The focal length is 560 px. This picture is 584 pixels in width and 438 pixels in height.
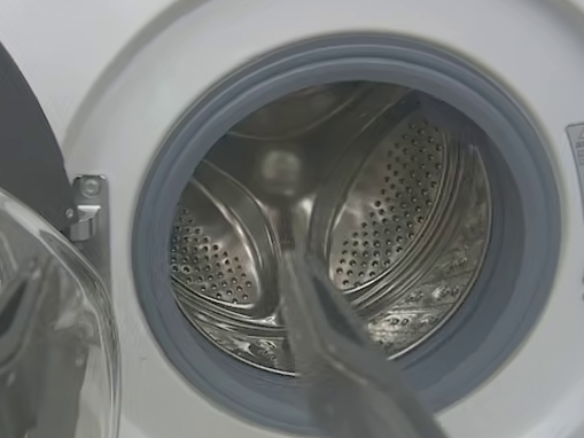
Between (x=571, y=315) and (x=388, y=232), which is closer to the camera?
(x=571, y=315)

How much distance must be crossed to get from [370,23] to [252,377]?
0.313 metres

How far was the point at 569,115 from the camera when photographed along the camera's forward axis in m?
0.460

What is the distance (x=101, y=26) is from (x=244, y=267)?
1.713 feet

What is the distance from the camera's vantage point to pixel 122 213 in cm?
44.0

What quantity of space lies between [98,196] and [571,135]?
36.3cm

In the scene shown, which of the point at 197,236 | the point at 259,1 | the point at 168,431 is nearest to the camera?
the point at 259,1

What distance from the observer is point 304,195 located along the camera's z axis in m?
0.849

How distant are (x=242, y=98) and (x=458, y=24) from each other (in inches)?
6.28

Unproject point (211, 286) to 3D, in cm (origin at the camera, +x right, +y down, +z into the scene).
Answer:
(-12.2, 10.4, 85.2)

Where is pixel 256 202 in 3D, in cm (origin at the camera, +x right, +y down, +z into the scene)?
(-5.4, -2.3, 83.6)

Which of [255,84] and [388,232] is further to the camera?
[388,232]

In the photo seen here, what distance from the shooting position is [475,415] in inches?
20.73

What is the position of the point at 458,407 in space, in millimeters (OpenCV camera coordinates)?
(144, 167, 523)

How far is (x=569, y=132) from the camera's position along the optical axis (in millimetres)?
464

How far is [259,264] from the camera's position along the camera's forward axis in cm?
85.6

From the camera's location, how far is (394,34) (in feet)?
1.398

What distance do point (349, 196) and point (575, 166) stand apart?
15.74 inches

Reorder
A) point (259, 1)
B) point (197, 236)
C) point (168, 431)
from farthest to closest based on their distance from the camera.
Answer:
point (197, 236) > point (168, 431) > point (259, 1)

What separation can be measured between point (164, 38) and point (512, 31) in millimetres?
247

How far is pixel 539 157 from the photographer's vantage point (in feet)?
1.530

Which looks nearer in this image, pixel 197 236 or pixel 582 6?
pixel 582 6

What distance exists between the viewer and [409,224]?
845 mm
